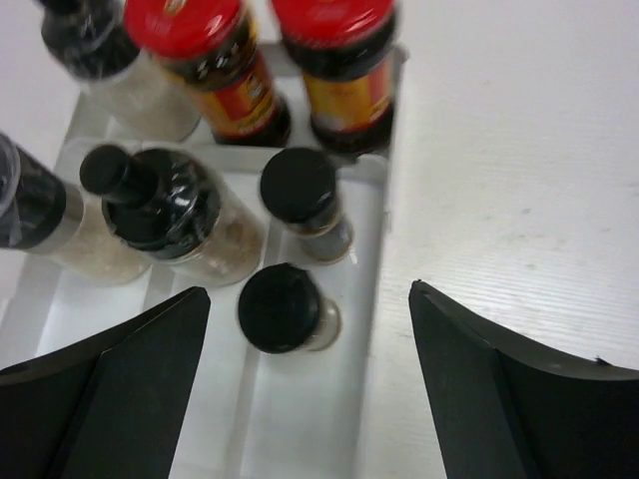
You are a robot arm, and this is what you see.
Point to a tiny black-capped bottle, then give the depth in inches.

(282, 307), 7 inches

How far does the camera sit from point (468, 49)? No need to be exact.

Roughly 13 inches.

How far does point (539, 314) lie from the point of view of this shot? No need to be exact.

Roughly 10 inches.

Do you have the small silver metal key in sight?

No.

